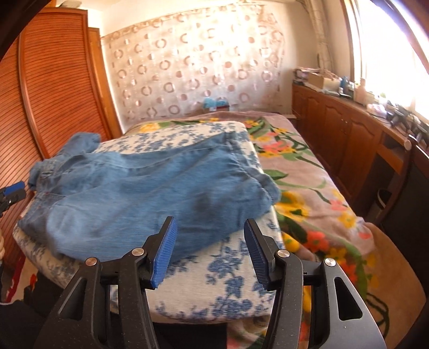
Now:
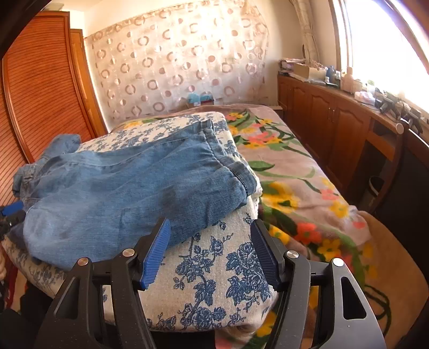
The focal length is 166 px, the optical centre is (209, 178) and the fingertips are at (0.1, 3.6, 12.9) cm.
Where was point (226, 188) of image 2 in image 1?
[255, 197]
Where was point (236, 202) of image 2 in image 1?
[264, 209]
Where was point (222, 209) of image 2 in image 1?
[252, 215]
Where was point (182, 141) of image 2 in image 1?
[210, 150]
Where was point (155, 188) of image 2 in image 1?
[188, 194]
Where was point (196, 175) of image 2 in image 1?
[226, 184]
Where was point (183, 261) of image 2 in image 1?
[214, 260]
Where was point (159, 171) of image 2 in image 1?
[191, 178]
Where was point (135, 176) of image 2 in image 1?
[166, 181]
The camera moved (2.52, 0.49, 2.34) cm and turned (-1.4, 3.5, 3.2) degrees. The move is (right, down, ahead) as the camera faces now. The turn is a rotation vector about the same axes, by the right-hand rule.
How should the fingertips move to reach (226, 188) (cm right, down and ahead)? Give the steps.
Same point in image 1: (255, 197)
Lens distortion: too large to triangulate
Depth ≈ 16.0 cm
Right of the camera = (x − centre x) × depth ÷ focal length = (226 − 209) × 16.0 ÷ 166 = 1.6 cm
Down from the camera = (y − centre y) × depth ÷ focal length = (188 − 178) × 16.0 ÷ 166 = 1.0 cm
From the fingertips = (right, down, depth) − fingertips = (1.6, 1.0, 16.0) − (0.1, 3.6, 12.9) = (1.5, -2.6, 3.1) cm
Would closing now pinch that exact spot? no
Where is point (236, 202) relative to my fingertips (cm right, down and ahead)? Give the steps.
Same point in image 1: (264, 209)
Lens distortion: too large to triangulate
Depth ≈ 15.7 cm
Right of the camera = (x − centre x) × depth ÷ focal length = (236 − 209) × 15.7 ÷ 166 = 2.6 cm
Down from the camera = (y − centre y) × depth ÷ focal length = (202 − 178) × 15.7 ÷ 166 = 2.3 cm
From the fingertips = (right, down, depth) − fingertips = (2.6, 2.3, 15.7) − (0.1, 3.6, 12.9) = (2.5, -1.3, 2.8) cm
Would closing now pinch that exact spot? no
